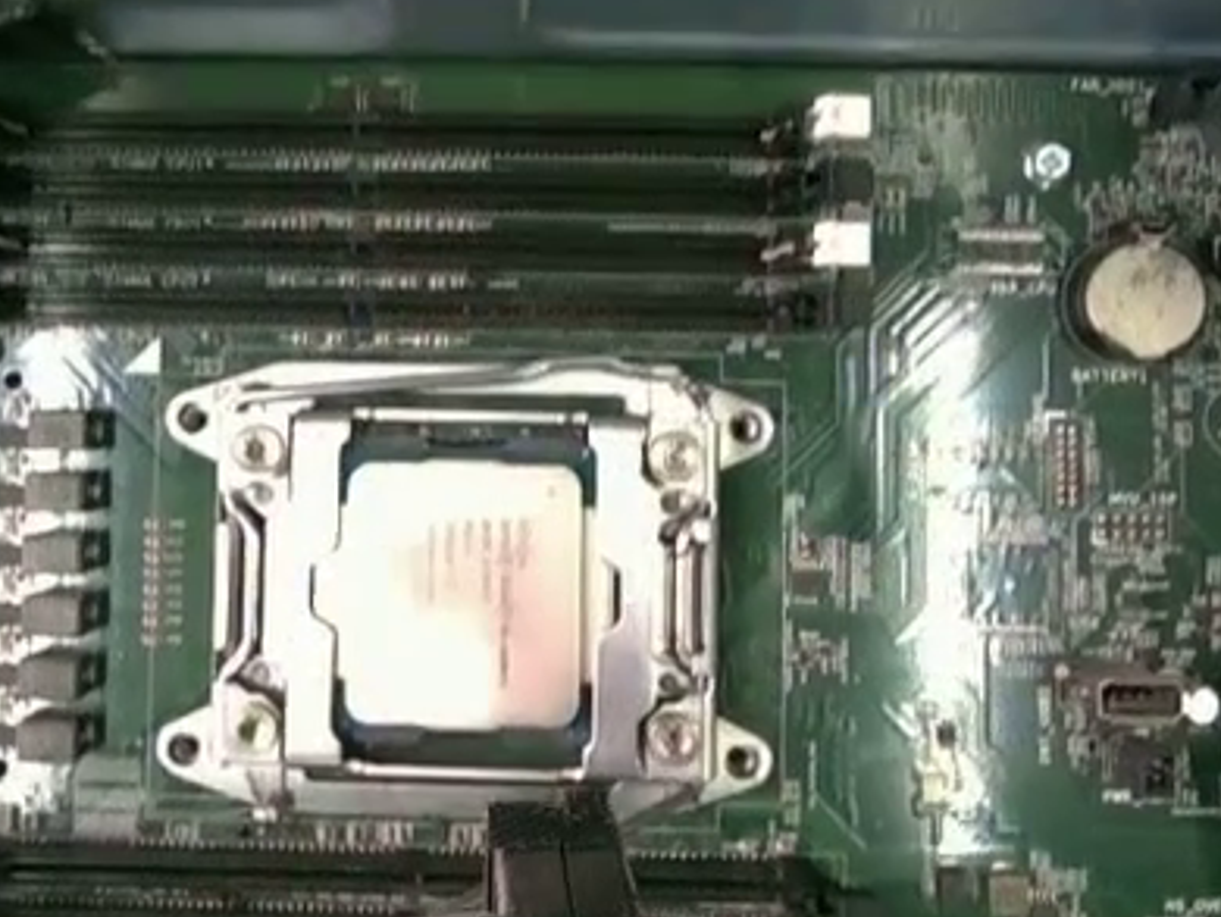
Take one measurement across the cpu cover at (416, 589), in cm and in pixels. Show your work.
True size ~ 8.3 cm
Opposite edges: (217, 589), (718, 589)
Size in pixels = 718 - 217 = 501 px
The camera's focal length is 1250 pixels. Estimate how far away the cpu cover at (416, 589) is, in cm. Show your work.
Depth = focal length * true size / size in pixels = 1250 * 8.3 / 501 = 20.7 cm
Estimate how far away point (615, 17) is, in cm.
20.1
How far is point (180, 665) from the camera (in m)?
0.21
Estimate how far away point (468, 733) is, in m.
0.20
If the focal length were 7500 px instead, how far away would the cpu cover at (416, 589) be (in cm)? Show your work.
Depth = focal length * true size / size in pixels = 7500 * 8.3 / 501 = 124.3 cm
